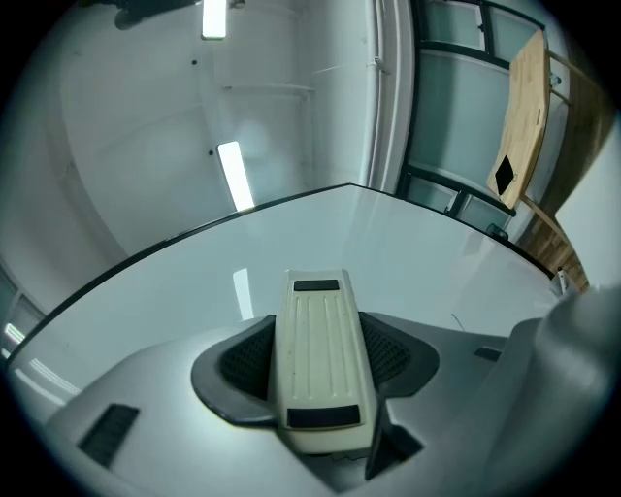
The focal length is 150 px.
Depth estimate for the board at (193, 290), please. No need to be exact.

0.1 metres

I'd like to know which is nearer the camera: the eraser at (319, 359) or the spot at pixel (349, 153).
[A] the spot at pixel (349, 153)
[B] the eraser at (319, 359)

[B]

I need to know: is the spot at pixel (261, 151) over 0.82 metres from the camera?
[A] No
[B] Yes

[B]

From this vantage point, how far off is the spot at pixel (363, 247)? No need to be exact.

0.2 metres

